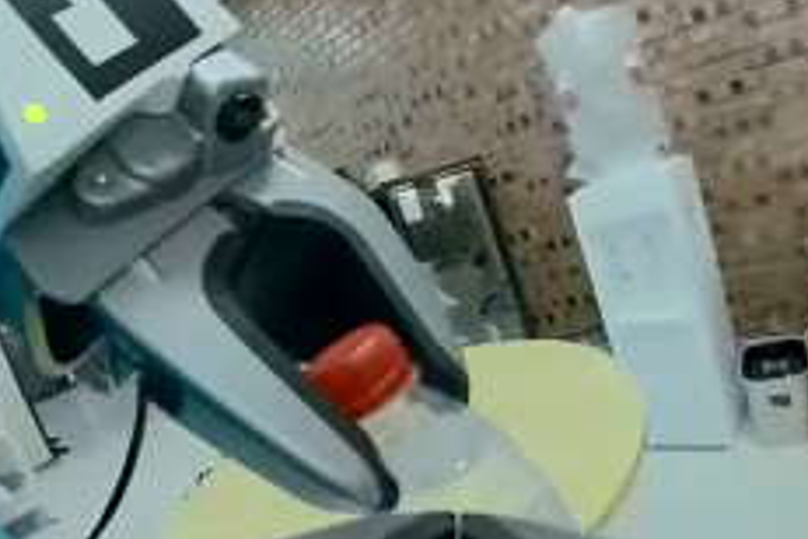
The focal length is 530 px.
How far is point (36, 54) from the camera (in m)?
0.11
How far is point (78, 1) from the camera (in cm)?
12.1
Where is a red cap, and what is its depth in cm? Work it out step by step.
Pixel: (362, 369)
Edges: (340, 339), (390, 407)
Size in pixels = √((390 - 340)² + (407 - 339)²) = 84 px
Physical size ≈ 2.4 cm
Distance from the camera = focal length × physical size / size in pixels = 530 × 2.4 / 84 = 15.1 cm
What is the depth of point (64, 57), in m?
0.11
